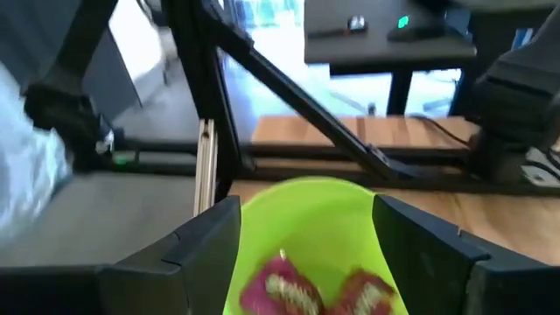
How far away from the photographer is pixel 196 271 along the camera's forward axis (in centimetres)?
6.5

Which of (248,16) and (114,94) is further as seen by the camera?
(248,16)

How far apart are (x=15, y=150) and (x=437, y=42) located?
6.886 feet

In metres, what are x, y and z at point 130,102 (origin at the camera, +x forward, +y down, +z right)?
(2.463, -0.487, -1.354)

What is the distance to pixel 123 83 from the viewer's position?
2.380 meters

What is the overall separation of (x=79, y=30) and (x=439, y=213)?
53.5cm

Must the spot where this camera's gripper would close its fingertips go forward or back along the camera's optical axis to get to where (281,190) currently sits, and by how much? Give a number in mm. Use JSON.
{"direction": "forward", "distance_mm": 146}

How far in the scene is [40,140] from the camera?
1715mm

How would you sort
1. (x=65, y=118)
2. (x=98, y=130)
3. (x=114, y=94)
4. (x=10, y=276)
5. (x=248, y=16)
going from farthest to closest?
(x=248, y=16) > (x=114, y=94) > (x=98, y=130) > (x=65, y=118) > (x=10, y=276)

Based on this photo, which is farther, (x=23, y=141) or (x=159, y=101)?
(x=159, y=101)

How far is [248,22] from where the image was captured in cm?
297.3

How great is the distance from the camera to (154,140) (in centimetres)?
50.0

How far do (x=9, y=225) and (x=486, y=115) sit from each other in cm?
213.2

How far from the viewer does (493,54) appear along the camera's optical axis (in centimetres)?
59.5

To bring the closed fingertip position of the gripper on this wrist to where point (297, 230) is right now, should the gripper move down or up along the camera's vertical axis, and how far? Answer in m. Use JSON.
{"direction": "down", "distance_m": 0.051}

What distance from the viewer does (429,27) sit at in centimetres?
62.4

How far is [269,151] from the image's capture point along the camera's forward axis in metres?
0.454

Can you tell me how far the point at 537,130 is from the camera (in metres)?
0.292

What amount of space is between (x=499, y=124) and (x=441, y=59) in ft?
1.125

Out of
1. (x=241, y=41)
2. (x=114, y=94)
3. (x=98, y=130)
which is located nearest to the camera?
(x=241, y=41)

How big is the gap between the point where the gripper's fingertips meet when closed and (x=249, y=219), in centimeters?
14.6

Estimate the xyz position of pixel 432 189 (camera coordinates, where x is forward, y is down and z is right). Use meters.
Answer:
(0.382, 0.042, 0.199)

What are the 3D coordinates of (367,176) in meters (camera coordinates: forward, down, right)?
(0.391, 0.025, 0.112)

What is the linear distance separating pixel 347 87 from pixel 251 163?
1.951 metres

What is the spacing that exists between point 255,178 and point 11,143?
187.2 centimetres

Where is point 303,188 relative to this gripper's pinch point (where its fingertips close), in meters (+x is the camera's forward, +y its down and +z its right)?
(0.149, 0.009, 0.005)

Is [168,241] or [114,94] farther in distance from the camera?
[114,94]
